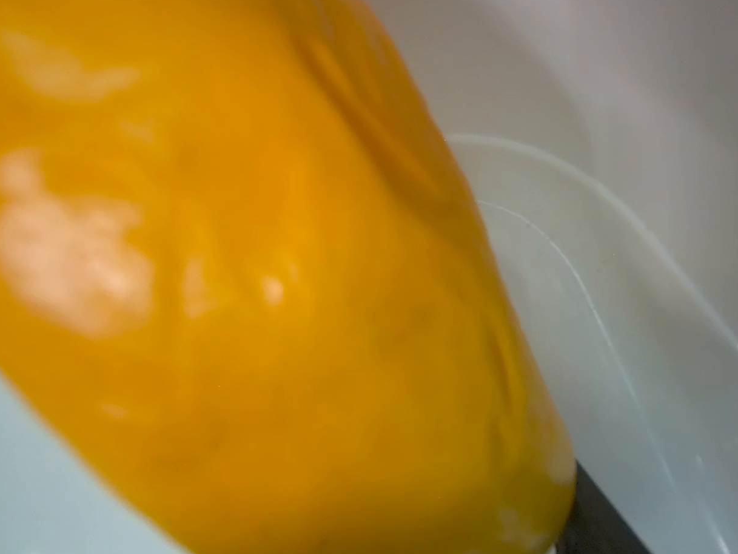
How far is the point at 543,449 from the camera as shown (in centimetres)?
6.5

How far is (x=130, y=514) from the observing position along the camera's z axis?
0.115 metres

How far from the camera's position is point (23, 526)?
11.9 centimetres

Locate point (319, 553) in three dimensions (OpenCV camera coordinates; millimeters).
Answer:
(-6, 34, 58)

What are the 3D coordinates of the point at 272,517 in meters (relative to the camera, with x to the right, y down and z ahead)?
(-0.012, 0.029, 0.057)

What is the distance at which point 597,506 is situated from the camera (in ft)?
0.221

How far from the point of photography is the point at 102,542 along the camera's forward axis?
11.6 cm

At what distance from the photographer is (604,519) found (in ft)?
0.214

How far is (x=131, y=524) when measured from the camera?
11.5 cm

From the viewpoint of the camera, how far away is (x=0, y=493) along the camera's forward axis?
120 mm

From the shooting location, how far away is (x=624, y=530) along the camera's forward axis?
0.063 m
